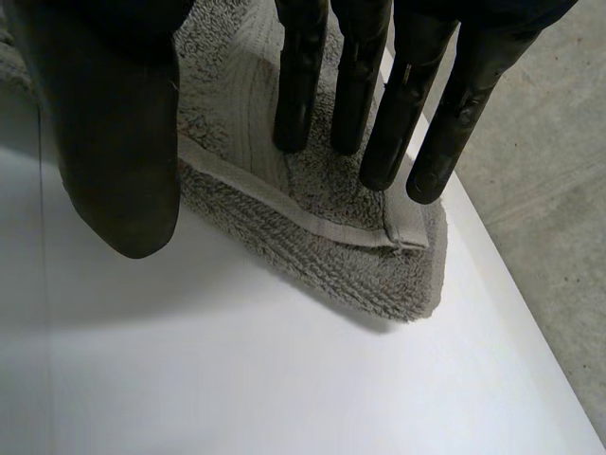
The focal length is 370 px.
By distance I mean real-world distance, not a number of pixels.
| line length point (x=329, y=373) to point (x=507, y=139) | 508 millimeters. |
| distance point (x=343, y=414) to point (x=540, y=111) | 530 millimeters. |
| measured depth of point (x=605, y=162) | 455 millimeters. |
